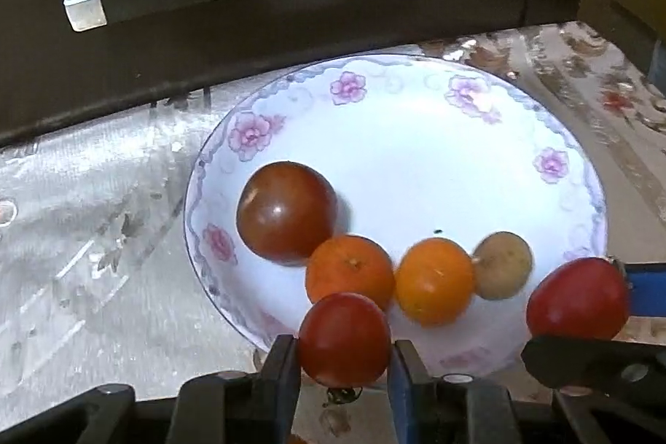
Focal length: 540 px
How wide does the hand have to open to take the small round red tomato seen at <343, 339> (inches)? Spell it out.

one inch

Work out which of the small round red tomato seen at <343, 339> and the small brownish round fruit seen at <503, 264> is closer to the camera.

the small round red tomato

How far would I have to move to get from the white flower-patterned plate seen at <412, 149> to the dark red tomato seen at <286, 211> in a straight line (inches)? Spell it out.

three inches

